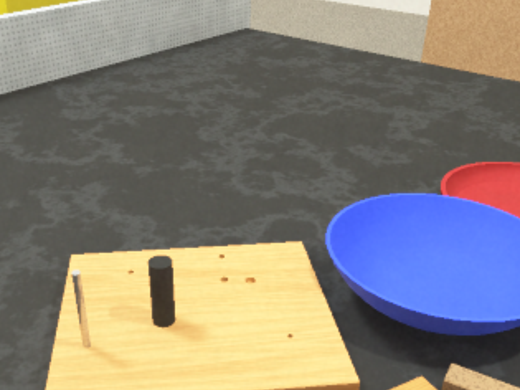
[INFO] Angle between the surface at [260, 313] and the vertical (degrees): 90°
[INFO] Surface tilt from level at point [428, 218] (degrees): 53°
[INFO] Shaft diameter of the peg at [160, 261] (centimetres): 1.6 cm
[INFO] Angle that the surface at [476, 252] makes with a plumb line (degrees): 51°
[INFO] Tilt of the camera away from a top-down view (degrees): 62°
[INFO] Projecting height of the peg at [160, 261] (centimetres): 4.8 cm
